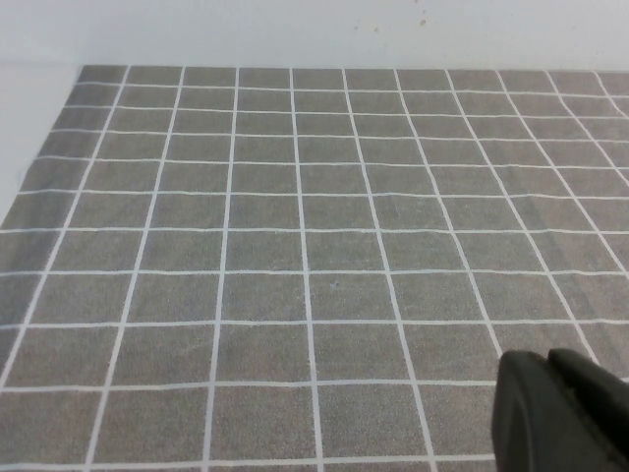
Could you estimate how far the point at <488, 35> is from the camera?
22in.

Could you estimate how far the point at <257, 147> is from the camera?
18in.

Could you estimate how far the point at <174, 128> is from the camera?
18in.

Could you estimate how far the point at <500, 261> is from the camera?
15in.

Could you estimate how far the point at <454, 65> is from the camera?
23in.

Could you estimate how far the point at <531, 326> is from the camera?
13in.

